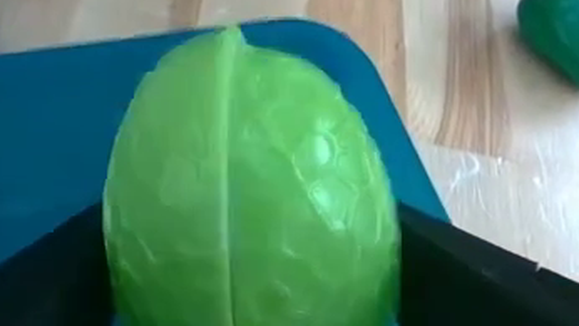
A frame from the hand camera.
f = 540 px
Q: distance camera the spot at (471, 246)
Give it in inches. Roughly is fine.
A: 4 in
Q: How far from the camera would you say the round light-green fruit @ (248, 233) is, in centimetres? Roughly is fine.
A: 7 cm
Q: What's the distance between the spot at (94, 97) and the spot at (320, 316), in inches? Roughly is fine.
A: 3 in
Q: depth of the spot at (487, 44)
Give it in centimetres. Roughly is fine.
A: 25 cm
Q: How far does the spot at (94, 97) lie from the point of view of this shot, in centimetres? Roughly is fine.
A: 13 cm
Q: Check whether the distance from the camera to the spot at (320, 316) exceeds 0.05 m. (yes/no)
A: Yes
